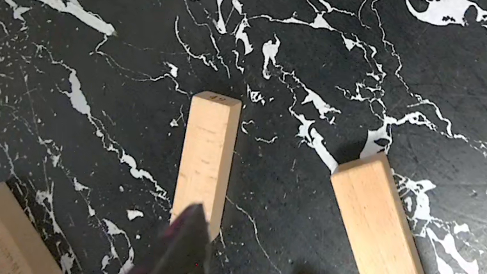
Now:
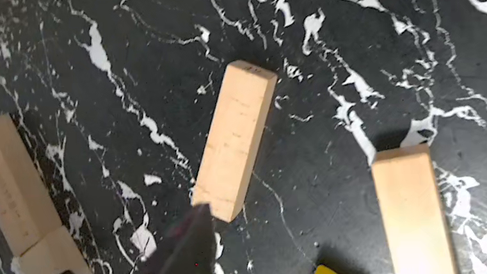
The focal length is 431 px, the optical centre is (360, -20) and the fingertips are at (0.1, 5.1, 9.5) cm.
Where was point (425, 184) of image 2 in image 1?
[383, 190]
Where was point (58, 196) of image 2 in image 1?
[49, 239]
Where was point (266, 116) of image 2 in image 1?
[234, 142]
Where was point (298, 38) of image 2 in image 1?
[258, 64]
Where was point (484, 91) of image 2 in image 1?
[431, 96]
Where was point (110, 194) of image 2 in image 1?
[97, 233]
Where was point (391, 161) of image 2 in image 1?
[348, 171]
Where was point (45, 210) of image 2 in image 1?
[42, 261]
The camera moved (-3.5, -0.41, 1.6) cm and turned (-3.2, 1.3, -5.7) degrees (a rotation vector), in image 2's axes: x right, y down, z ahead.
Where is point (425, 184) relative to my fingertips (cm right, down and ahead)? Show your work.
In image 1: (383, 190)
Lens distortion: small
With the camera's turn undone = (383, 190) rotated by (3.2, -1.3, 5.7) degrees = (354, 162)
Parallax in x = 354 - 425 = -71 px
Pixels from centre = 354 - 360 = -6 px
Depth = (focal length * move right - pixels from centre * move ahead) / parallax = (431 * (-3.5) - (-6) * 1.6) / (-71) = (-1508.5 - (-9.6)) / (-71) = -1498.9 / (-71) = 21.1 cm
Right of the camera: about 3.2 cm
Down from the camera: about 9.3 cm
Offset = (right, down, depth) - fingertips = (3.2, 9.3, 21.1) - (0.1, 5.1, 9.5) = (3.1, 4.2, 11.6) cm
If I closed now, would that point be between the fingertips? no
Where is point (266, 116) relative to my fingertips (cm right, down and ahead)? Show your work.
In image 1: (234, 142)
Lens distortion: small
With the camera's turn undone = (234, 142) rotated by (3.2, -1.3, 5.7) degrees = (212, 103)
Parallax in x = 212 - 266 = -54 px
Pixels from centre = 212 - 360 = -148 px
Depth = (focal length * move right - pixels from centre * move ahead) / parallax = (431 * (-3.5) - (-148) * 1.6) / (-54) = (-1508.5 - (-236.8)) / (-54) = -1271.7 / (-54) = 23.6 cm
Right of the camera: about -5.1 cm
Down from the camera: about 6.9 cm
Offset = (right, down, depth) - fingertips = (-5.1, 6.9, 23.6) - (0.1, 5.1, 9.5) = (-5.2, 1.8, 14.1) cm
If I closed now, would that point be between the fingertips? no
